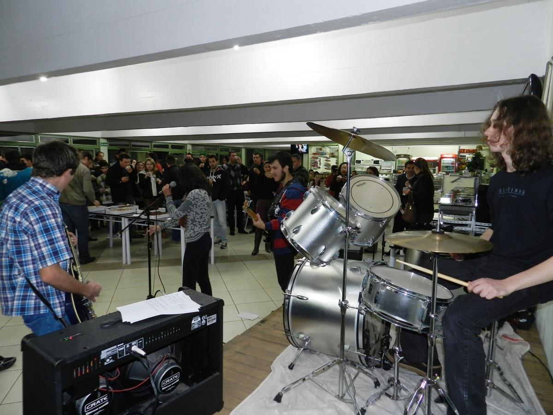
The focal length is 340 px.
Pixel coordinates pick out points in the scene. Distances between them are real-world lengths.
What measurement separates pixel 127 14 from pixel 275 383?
2.93 m

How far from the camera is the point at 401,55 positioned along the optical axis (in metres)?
3.18

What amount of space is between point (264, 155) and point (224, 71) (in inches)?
650

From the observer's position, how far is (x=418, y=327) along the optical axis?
71.1 inches

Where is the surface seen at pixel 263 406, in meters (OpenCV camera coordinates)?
(-0.08, 1.23, 2.13)

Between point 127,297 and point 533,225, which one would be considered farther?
point 127,297

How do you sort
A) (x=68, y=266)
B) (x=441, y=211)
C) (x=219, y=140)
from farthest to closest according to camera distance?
(x=219, y=140) → (x=441, y=211) → (x=68, y=266)

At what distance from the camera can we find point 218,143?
14.6 meters

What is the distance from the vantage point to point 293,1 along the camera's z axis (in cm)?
208

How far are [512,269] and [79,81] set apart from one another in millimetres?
5779

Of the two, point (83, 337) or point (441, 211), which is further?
point (441, 211)

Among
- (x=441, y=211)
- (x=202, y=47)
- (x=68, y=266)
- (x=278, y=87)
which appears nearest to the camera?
(x=68, y=266)

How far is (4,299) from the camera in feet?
5.66

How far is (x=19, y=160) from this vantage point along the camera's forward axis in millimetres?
5160

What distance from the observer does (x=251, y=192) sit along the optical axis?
7449mm

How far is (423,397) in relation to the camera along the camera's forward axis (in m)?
2.00

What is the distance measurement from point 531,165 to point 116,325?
2173 mm

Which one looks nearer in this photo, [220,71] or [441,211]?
[220,71]

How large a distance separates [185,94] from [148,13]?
68.1 inches

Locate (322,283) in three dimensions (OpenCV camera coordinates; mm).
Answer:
(324, 530, 2398)

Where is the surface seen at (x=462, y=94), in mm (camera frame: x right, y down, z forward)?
(2196, -1333, 4043)

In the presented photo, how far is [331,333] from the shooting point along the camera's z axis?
2.34m

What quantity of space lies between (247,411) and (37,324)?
128 centimetres
